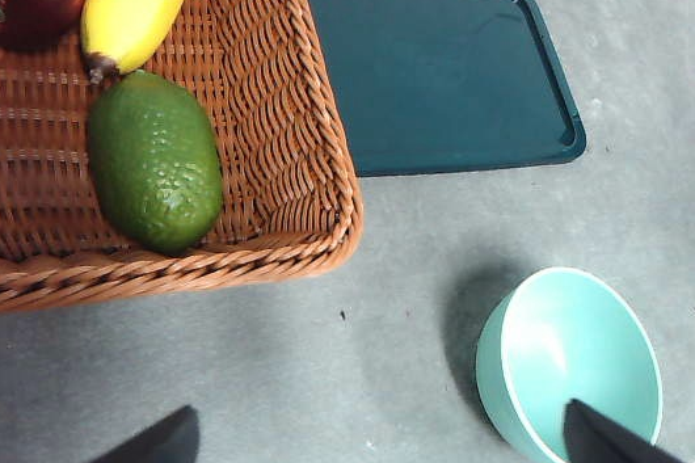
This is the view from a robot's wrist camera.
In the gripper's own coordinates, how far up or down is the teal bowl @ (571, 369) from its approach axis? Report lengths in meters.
0.133 meters down
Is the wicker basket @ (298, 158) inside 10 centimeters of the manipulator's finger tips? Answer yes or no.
no
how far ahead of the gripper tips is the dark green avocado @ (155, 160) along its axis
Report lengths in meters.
around 0.147 meters
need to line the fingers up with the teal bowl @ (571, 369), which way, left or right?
right
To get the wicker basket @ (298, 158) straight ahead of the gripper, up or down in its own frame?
up
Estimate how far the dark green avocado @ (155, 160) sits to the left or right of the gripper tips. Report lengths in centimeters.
9.7 centimeters left
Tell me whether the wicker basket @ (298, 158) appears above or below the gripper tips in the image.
above
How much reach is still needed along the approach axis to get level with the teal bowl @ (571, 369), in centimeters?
around 25.7 centimeters
